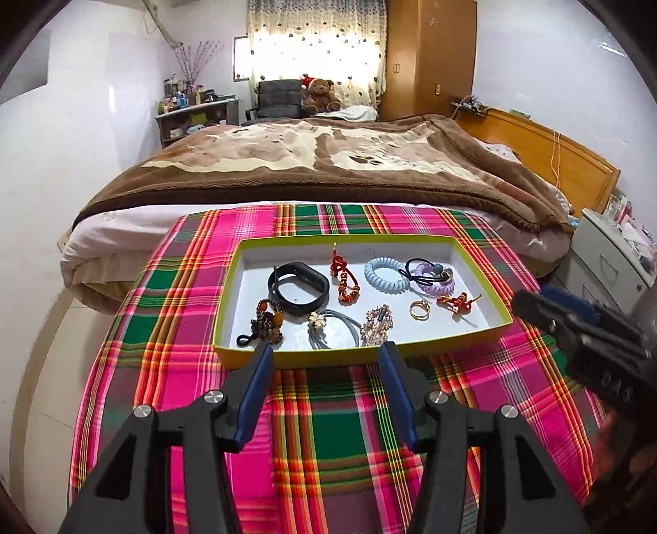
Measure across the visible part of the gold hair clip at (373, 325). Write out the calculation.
Physical span ≈ 3.1 cm
Opposite edges: (361, 325), (393, 325)
Span in the image = 393 - 361 = 32 px
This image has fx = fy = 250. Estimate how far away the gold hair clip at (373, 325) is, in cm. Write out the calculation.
Distance = focal length · physical span / span in the image = 250 · 3.1 / 32 = 24.2 cm
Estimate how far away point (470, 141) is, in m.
1.06
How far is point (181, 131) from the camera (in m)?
1.76
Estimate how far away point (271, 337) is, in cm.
20.9
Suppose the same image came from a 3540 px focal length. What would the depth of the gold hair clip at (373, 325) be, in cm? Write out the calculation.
Distance = focal length · physical span / span in the image = 3540 · 3.1 / 32 = 342.9 cm
